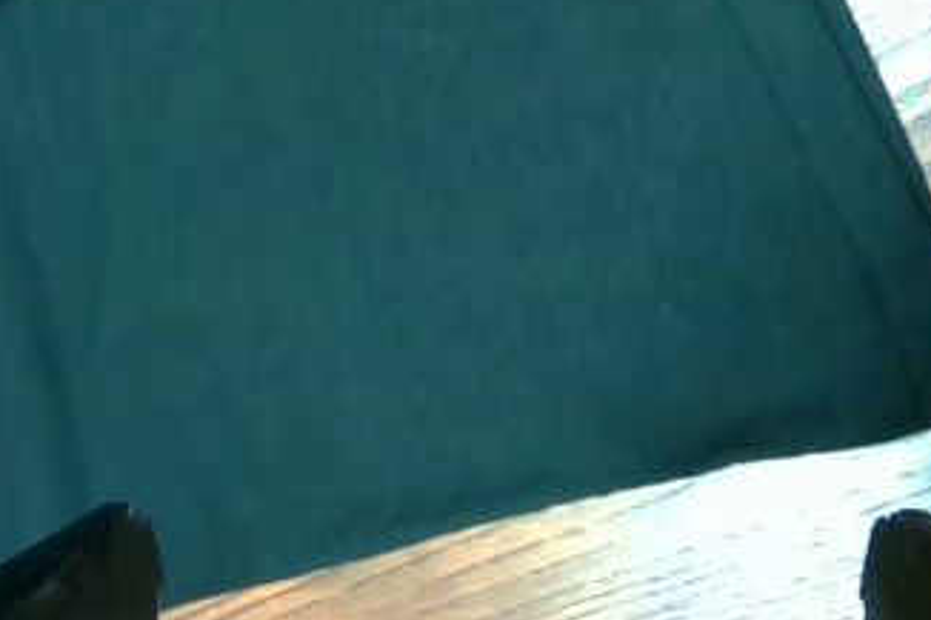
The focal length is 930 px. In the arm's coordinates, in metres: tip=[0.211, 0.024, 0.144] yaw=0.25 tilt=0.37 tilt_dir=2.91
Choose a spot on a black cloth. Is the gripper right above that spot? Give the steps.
Black cloth: at (261, 164)
Spot straight below the gripper: (709, 208)
Error right in the image: about -0.134 m
Error up in the image: about 0.002 m
Image right, in the arm's axes = (cos(yaw), sin(yaw)) = (cos(0.25), sin(0.25)) = (0.969, 0.247)
Image up, in the arm's axes = (-sin(yaw), cos(yaw)) = (-0.247, 0.969)
Move = error right * image right + error up * image up = -0.134 * (0.969, 0.247) + 0.002 * (-0.247, 0.969) = (-0.130, -0.031) m
New position = tip + move = (0.211, 0.024) + (-0.130, -0.031) = (0.081, -0.007) m
Distance to move = sqrt((-0.130)^2 + (-0.031)^2) = 0.134 m
Lined up (within 0.02 m)? 0.134 >= 0.02, so no
